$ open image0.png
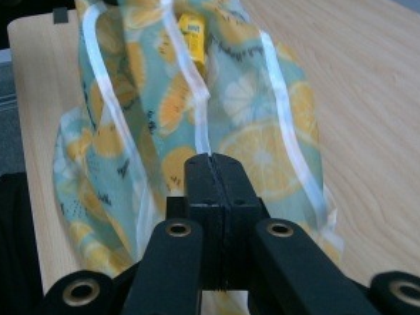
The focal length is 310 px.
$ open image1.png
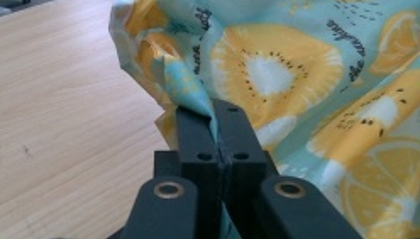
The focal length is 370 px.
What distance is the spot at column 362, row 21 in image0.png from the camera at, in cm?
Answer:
About 48.7cm
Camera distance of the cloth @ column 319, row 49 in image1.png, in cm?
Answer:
About 15.2cm
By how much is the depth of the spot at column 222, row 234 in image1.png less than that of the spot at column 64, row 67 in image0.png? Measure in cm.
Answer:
26.7cm
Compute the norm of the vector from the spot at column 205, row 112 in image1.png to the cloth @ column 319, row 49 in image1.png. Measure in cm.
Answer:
About 7.3cm
